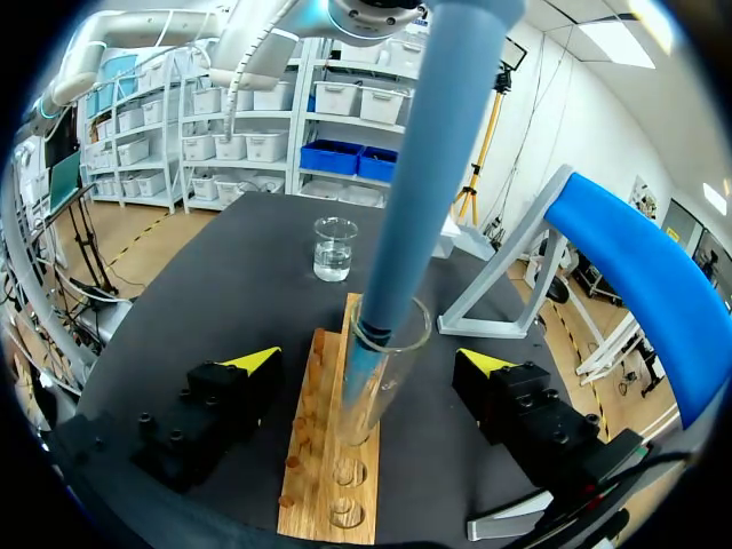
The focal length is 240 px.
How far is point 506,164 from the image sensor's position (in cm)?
201.0

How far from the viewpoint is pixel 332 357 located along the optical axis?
0.828ft

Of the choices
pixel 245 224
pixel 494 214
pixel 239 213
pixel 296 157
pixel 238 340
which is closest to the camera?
pixel 238 340

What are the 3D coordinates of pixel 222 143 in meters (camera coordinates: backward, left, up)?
(-1.499, 1.205, 1.001)

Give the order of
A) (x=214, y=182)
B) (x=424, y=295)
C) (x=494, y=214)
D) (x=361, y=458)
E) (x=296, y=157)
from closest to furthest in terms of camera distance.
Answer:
(x=361, y=458) < (x=424, y=295) < (x=296, y=157) < (x=214, y=182) < (x=494, y=214)

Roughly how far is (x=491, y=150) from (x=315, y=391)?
2.468 meters

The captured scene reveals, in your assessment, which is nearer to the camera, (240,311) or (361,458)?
(361,458)

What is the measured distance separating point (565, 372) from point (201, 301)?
6.570 ft

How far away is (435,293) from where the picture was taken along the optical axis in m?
0.399

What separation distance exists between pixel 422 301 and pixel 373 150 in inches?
76.57

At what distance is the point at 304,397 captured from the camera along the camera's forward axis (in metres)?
0.206

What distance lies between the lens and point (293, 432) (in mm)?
173

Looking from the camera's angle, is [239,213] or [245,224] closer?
[245,224]

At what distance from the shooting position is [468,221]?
92.30 inches

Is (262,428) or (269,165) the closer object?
(262,428)

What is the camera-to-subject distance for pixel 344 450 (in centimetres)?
11.9

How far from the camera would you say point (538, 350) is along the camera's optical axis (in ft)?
1.042

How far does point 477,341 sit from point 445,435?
15.9cm

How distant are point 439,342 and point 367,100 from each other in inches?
60.32

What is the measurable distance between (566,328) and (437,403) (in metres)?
2.138

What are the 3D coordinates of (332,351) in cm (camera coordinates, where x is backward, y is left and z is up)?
(-25.9, 4.4, -9.6)

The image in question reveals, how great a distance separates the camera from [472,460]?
0.584ft

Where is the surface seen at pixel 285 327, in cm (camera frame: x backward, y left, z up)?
(-28.8, 10.9, -7.7)
